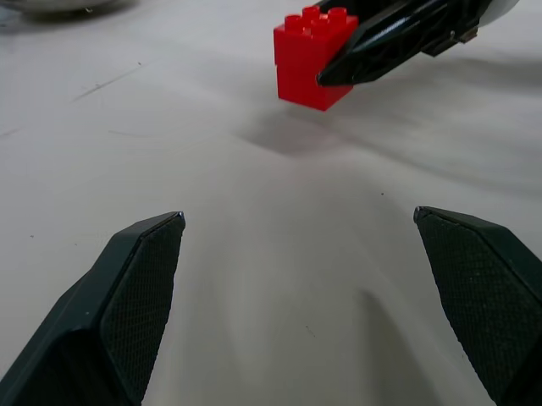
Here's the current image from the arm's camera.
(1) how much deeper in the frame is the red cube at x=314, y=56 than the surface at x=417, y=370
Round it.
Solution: 0.05 m.
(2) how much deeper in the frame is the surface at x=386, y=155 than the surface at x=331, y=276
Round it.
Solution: 0.05 m.
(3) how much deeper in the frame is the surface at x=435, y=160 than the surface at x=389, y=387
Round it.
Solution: 0.08 m.
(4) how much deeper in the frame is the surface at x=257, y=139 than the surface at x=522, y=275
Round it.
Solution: 0.14 m.
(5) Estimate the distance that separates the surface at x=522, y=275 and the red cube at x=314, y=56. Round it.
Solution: 0.13 m.
